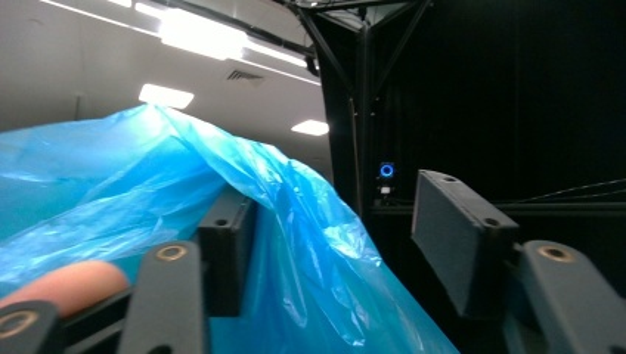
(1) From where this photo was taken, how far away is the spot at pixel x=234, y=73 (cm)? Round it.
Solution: 379 cm, roughly.
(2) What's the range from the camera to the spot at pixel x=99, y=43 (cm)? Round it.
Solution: Approximately 317 cm.
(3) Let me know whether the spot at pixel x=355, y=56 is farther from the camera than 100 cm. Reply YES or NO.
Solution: YES
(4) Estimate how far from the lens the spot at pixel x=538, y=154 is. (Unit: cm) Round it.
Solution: Looks like 107 cm.
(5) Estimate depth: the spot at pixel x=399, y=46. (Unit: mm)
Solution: That's 1566 mm.
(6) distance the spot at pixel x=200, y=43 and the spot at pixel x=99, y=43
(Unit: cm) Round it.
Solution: About 133 cm.
